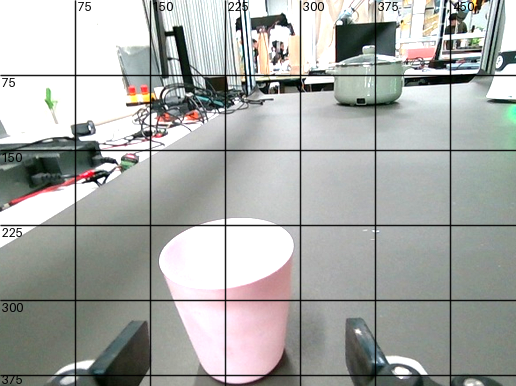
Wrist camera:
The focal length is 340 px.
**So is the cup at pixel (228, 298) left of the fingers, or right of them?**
left

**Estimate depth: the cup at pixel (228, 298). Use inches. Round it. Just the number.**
7

